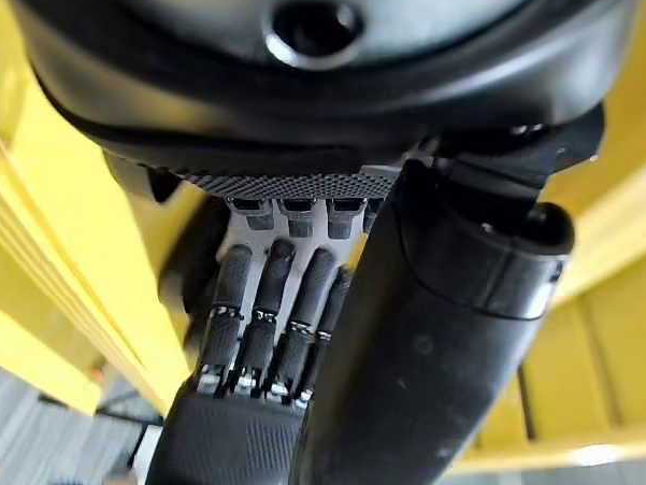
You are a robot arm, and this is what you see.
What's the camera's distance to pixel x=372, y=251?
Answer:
7.2 centimetres.
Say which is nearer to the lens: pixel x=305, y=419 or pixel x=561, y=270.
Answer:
Pixel x=561, y=270.
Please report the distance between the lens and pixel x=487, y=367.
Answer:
7.2 centimetres.
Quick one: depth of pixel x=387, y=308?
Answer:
7.1 centimetres.
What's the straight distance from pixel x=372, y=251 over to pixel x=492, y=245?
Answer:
2.4 centimetres.
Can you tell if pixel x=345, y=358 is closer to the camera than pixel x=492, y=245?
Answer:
No.
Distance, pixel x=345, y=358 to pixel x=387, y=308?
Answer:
2.1 centimetres.
